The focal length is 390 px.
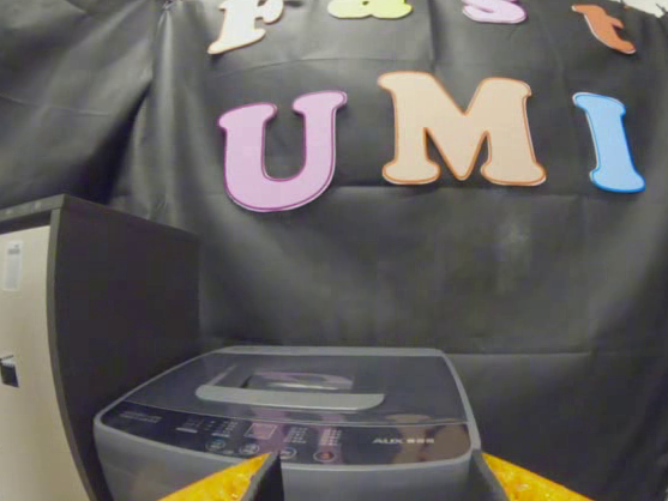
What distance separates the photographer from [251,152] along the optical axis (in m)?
0.815

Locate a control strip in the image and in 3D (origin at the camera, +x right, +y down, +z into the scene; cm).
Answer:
(280, 441), at (-4.7, 17.1, 27.5)

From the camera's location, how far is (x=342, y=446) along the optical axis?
26.5 cm

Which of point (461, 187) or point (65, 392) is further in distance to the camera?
point (461, 187)

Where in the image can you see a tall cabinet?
(23, 374)

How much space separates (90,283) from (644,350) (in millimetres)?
938

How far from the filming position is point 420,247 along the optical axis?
0.713 m

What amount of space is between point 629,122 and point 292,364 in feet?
3.047

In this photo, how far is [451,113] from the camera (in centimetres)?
74.8

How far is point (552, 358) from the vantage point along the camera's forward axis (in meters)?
0.633

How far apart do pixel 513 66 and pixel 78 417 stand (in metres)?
1.060

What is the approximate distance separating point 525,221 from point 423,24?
634 millimetres

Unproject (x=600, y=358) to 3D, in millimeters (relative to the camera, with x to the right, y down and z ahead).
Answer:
(519, 229, 612)

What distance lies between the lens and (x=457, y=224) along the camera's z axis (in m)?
0.709

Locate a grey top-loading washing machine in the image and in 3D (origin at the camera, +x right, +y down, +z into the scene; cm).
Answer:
[328,482], at (-0.9, 17.9, 22.4)

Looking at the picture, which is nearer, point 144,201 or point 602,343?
point 602,343

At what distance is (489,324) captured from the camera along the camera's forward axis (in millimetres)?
669

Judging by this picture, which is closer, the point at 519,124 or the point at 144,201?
the point at 519,124

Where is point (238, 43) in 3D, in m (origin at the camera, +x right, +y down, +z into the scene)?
(-0.277, -0.654, 0.911)

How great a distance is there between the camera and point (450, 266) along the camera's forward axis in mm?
699
